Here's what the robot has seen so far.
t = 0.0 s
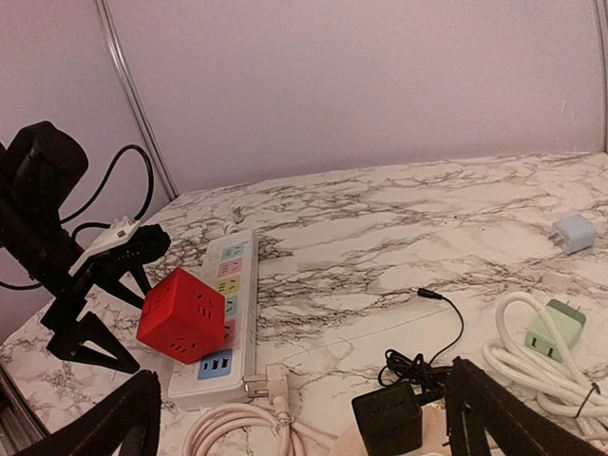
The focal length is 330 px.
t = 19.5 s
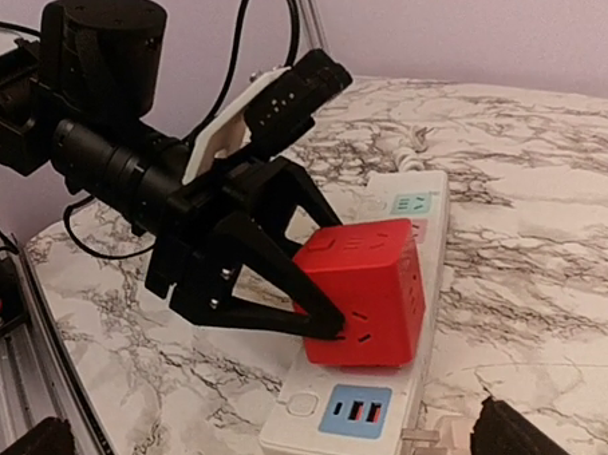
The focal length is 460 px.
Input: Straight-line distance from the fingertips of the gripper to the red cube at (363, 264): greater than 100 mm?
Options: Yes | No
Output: Yes
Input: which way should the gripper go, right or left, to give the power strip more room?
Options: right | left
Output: left
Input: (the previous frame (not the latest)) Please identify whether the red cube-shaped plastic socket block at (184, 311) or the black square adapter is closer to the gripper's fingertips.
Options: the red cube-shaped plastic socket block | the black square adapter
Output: the black square adapter
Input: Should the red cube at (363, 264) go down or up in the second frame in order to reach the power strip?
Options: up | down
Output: down
